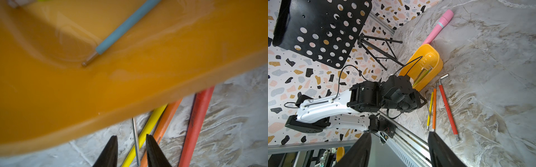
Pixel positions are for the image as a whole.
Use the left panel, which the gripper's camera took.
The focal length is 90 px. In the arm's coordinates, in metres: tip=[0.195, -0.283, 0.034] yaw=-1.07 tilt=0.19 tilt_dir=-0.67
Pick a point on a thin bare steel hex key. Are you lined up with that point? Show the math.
Thin bare steel hex key: pixel (136, 145)
Where the gripper would land: (129, 121)
Gap right in the image ≈ 0.007 m
Gap up in the image ≈ -0.030 m
Image right, in the arm's axes = (cos(yaw), sin(yaw)) = (cos(-1.07), sin(-1.07)) = (0.480, -0.877)
Image up, in the arm's axes = (-sin(yaw), cos(yaw)) = (0.877, 0.480)
Move = gap right · image right + gap up · image up = 0.007 · (0.480, -0.877) + (-0.030) · (0.877, 0.480) = (-0.023, -0.021) m
New position = tip + move = (0.195, -0.283) + (-0.023, -0.021) = (0.172, -0.304) m
Distance to move = √((-0.023)² + (-0.021)²) = 0.031 m
Lined up (within 0.02 m)? 0.031 ≥ 0.02, so no
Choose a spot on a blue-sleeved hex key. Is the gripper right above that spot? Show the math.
Blue-sleeved hex key: pixel (123, 29)
Where the gripper would land: (129, 121)
Gap right in the image ≈ -0.004 m
Gap up in the image ≈ 0.095 m
Image right, in the arm's axes = (cos(yaw), sin(yaw)) = (cos(-1.07), sin(-1.07)) = (0.480, -0.877)
Image up, in the arm's axes = (-sin(yaw), cos(yaw)) = (0.877, 0.480)
Move = gap right · image right + gap up · image up = -0.004 · (0.480, -0.877) + 0.095 · (0.877, 0.480) = (0.081, 0.049) m
New position = tip + move = (0.195, -0.283) + (0.081, 0.049) = (0.276, -0.234) m
Distance to move = √(0.081² + 0.049²) = 0.095 m
Lined up (within 0.02 m)? 0.095 ≥ 0.02, so no
